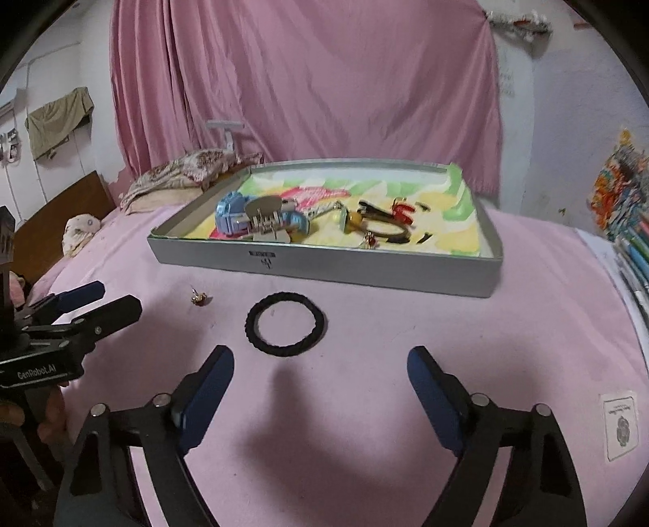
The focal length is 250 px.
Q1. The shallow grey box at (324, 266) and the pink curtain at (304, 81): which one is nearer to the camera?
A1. shallow grey box

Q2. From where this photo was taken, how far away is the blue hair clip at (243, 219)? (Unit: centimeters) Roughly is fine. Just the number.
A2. 22

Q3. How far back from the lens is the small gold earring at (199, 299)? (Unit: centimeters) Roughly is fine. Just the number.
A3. 19

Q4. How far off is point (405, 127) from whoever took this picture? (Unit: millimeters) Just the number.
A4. 967

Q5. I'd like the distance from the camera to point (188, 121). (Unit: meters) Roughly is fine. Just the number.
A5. 1.09

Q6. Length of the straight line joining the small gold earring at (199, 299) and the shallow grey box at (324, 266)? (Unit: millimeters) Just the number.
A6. 109

